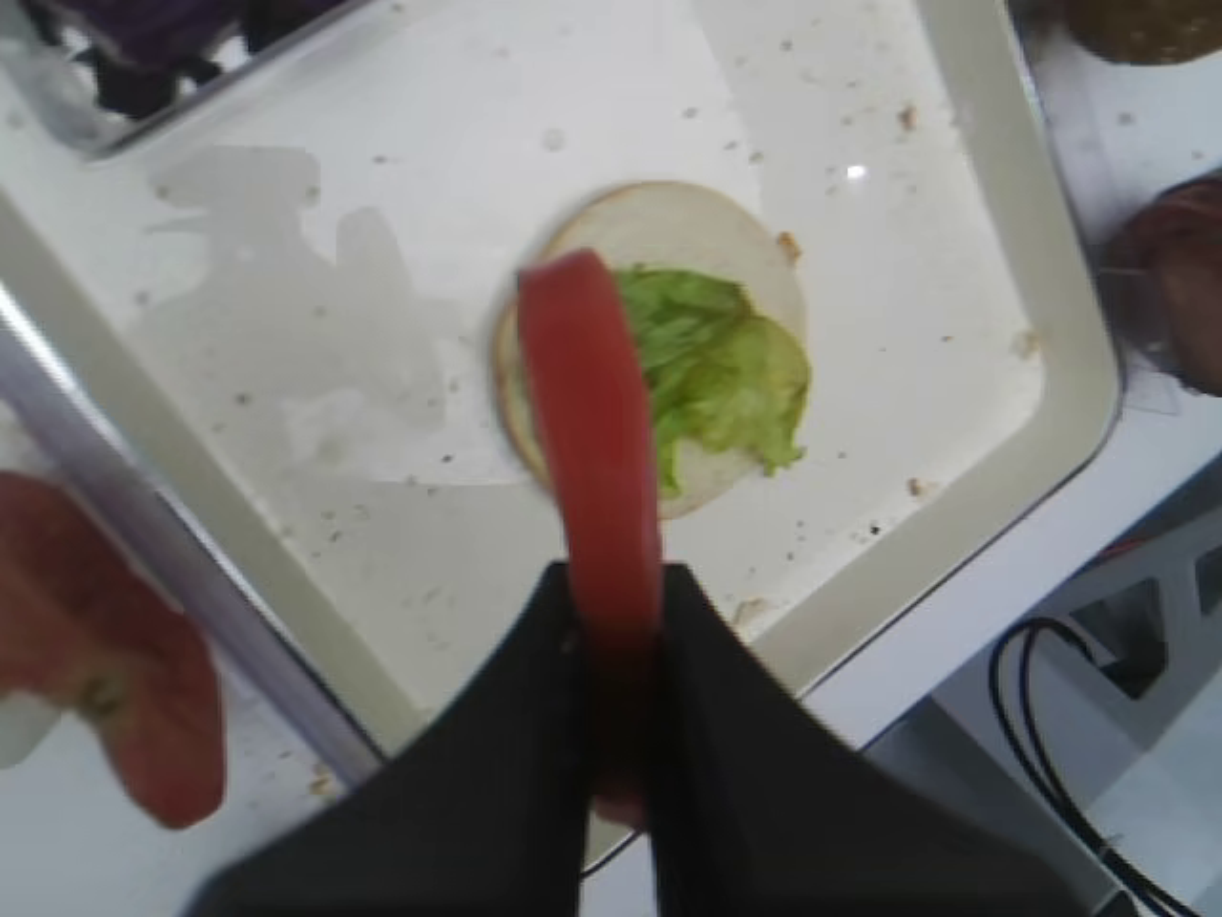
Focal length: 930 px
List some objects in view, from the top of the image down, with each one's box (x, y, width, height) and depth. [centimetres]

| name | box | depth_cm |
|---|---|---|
| white tray | [2, 0, 1117, 749] | 23.7 |
| clear plastic container | [0, 0, 363, 157] | 20.8 |
| round bread slice | [493, 181, 313, 339] | 25.3 |
| green lettuce leaf | [617, 269, 194, 226] | 26.2 |

